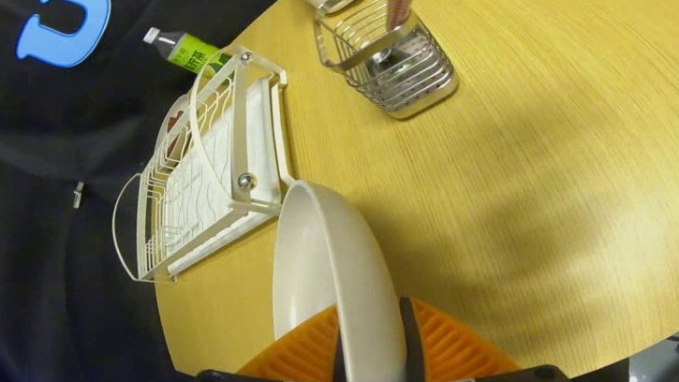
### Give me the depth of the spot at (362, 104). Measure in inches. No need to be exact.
Its depth is about 11 inches.

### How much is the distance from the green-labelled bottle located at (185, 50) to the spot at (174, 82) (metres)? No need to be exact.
I'd say 0.40 metres.

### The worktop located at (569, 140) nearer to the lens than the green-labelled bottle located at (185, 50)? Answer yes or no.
yes

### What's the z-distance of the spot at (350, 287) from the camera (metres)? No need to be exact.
The depth is 0.10 metres.

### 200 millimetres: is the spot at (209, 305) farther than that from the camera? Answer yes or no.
yes

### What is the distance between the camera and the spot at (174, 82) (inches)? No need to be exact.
Around 28 inches.

